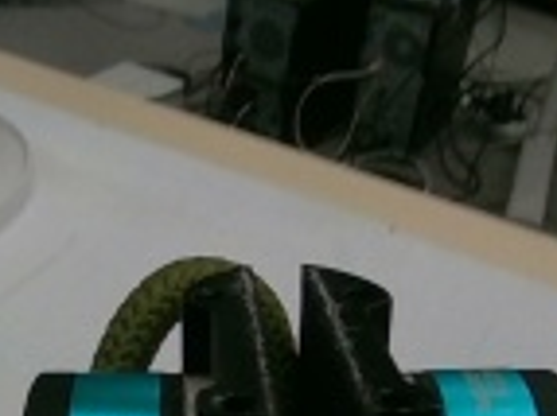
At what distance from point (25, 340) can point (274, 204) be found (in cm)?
17.0

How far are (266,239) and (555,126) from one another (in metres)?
1.531

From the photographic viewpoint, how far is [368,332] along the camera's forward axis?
0.091 meters

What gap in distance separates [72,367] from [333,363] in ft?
0.922

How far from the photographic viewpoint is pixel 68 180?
47.7 cm

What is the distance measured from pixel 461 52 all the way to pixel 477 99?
138mm

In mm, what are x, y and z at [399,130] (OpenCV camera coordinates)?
(248, -158, 1852)

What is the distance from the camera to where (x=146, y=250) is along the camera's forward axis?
0.423m

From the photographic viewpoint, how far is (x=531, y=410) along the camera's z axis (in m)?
0.083

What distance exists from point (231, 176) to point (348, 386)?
0.417m

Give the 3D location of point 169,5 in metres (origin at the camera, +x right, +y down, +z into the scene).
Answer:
(-0.347, -0.622, 2.702)

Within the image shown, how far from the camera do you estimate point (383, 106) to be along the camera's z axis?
6.091 feet

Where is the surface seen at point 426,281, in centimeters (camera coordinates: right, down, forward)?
(7.1, 3.7, 42.2)

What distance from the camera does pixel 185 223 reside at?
450 millimetres

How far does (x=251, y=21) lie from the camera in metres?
1.769

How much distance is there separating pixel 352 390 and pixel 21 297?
12.90 inches

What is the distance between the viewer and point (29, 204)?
0.451 meters

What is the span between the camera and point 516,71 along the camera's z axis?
225.3 centimetres
